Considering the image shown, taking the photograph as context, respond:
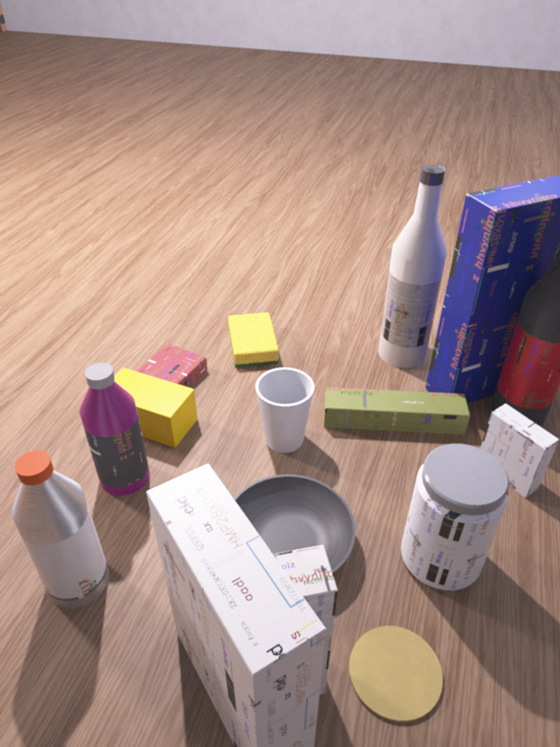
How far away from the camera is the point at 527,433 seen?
69.4 cm

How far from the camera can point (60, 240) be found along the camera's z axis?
125.7 centimetres

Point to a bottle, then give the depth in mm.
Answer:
(415, 278), 827 mm

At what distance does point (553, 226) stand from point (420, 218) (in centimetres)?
16.7

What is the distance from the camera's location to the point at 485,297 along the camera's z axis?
0.738m

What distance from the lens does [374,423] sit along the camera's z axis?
0.814 meters

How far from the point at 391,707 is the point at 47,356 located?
0.709 m

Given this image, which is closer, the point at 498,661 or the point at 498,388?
the point at 498,661

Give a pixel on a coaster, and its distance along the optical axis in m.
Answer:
(395, 673), 0.565 m

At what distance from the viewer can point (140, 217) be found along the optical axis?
4.415 feet

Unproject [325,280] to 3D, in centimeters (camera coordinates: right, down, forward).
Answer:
(8.7, -17.8, 113.3)

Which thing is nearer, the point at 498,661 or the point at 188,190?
the point at 498,661

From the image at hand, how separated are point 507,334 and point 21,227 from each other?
1047 mm

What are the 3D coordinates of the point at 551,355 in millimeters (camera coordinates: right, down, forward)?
(340, -22, 741)

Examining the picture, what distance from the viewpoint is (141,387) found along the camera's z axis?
803 millimetres

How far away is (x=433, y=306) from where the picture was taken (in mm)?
870

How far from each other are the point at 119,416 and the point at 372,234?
0.808 m

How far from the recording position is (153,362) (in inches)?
35.26

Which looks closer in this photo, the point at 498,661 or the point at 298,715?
the point at 298,715
